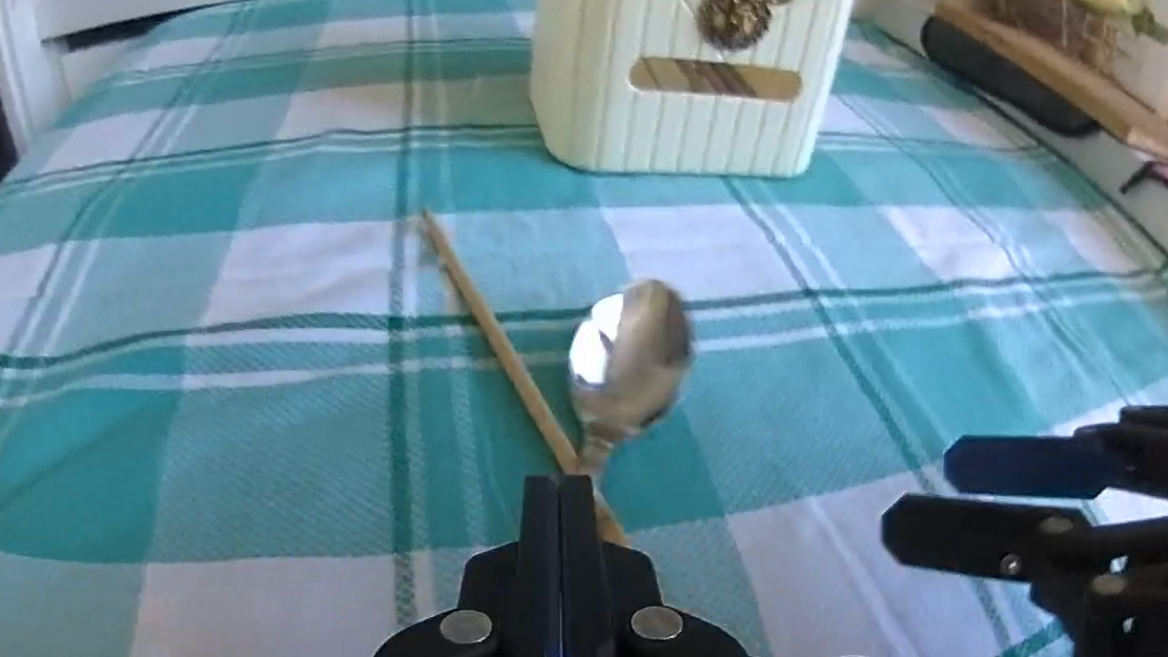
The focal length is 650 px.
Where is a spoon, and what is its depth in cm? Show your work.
Position in the image: (629, 356)
Endpoints: (577, 330), (662, 415)
Size in pixels = sqrt((662 - 577)^2 + (415 - 330)^2) = 120 px
Actual size: about 3.9 cm
Distance = focal length * actual size / size in pixels = 650 * 3.9 / 120 = 21.1 cm
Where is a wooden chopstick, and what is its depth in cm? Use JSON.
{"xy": [483, 313], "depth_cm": 24.1}
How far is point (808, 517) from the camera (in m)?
0.187
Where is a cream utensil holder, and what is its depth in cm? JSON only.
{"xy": [658, 72], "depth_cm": 30.0}
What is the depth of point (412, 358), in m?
0.226
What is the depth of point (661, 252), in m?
0.287
